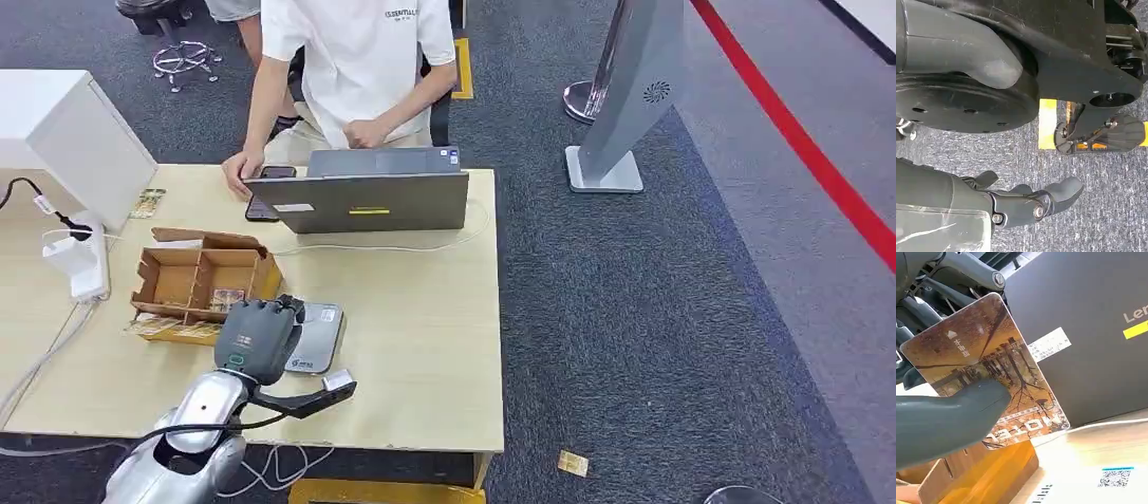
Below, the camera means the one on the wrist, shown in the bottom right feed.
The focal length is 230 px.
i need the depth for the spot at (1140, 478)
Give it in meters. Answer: 0.134 m
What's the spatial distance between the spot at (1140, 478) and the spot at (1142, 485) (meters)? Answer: 0.006 m
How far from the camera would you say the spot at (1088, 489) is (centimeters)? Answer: 14.3 cm
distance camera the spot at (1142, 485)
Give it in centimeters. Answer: 12.9 cm
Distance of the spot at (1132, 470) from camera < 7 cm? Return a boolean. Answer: False
